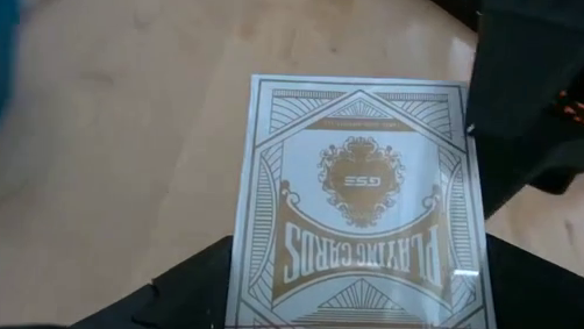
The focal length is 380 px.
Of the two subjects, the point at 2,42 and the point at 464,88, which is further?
the point at 2,42

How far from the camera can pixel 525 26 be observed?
0.10 meters

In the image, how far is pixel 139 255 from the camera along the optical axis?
0.18 m

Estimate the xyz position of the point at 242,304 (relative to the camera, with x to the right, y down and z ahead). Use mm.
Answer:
(-11, 32, 86)

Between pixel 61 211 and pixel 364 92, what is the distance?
0.15 m

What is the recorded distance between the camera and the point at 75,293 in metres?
0.16

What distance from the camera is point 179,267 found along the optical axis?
0.09 m

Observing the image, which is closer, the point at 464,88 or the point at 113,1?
the point at 464,88

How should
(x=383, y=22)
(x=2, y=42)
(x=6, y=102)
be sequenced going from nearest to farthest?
1. (x=2, y=42)
2. (x=6, y=102)
3. (x=383, y=22)

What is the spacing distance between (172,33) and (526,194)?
13.78 inches

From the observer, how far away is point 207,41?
266mm

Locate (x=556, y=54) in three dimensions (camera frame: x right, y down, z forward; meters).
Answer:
(0.067, -0.028, 0.091)

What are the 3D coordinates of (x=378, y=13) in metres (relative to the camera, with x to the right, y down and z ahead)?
(0.090, -0.156, 0.391)

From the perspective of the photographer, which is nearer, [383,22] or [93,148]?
[93,148]

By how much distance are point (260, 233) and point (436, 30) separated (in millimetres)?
422

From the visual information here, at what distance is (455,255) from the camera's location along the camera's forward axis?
0.09 m

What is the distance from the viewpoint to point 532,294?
0.07 meters

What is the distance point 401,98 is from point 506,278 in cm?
5.3

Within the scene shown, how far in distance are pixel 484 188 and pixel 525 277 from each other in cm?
6.0

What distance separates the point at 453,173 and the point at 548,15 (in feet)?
0.16

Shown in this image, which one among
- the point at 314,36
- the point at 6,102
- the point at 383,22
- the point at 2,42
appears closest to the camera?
the point at 2,42

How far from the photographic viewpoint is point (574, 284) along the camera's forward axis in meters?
0.07

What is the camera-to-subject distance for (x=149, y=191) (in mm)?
199
